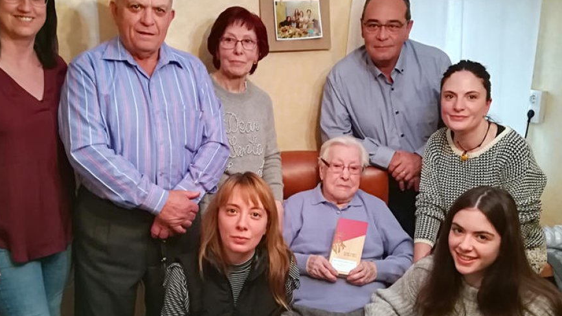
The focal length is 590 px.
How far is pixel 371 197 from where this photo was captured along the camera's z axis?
2239 millimetres

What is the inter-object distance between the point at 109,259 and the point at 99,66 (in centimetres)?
57

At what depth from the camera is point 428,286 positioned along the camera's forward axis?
1702mm

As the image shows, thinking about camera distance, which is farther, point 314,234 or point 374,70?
point 374,70

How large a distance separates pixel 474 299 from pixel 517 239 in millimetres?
204

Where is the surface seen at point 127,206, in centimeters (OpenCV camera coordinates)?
(-44, 14, 168)

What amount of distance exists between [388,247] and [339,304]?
1.14ft

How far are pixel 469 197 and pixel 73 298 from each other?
168 centimetres

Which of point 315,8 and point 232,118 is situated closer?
point 232,118

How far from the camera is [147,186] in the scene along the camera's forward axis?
1672 millimetres

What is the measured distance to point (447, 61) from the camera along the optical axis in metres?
2.58

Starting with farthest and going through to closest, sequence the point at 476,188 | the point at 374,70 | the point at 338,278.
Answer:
1. the point at 374,70
2. the point at 338,278
3. the point at 476,188

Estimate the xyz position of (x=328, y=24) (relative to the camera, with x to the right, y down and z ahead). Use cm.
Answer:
(21, -60, 262)

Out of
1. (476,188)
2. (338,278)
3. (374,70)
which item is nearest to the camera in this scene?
(476,188)

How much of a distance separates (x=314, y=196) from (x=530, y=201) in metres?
0.75

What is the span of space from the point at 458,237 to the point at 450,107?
0.58 m

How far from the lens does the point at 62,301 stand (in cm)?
244

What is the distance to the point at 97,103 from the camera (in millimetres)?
1661

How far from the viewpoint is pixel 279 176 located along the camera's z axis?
2.26 meters

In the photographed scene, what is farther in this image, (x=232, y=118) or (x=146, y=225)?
(x=232, y=118)

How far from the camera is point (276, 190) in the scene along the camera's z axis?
2213mm

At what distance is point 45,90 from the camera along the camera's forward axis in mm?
1693

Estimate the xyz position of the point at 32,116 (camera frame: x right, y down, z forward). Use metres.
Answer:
(-0.69, -0.12, 1.62)
